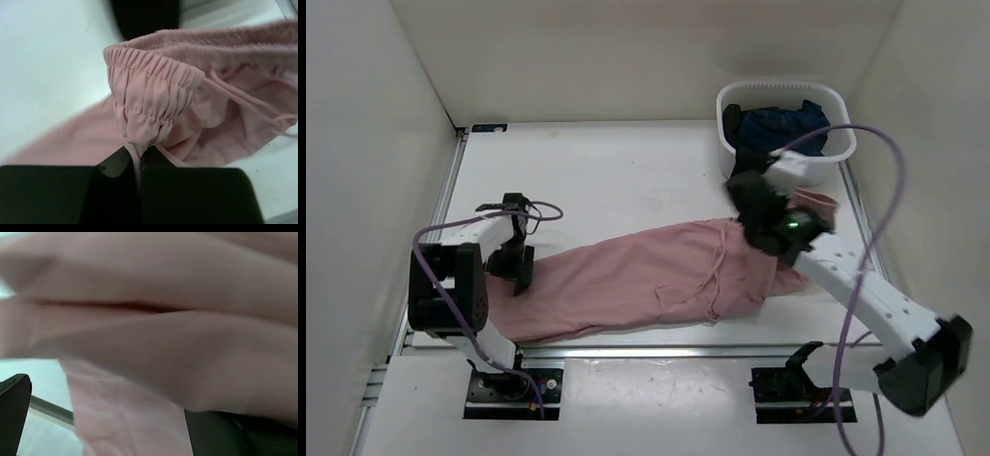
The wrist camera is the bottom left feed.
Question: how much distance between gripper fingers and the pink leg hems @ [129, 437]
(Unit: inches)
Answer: 2.4

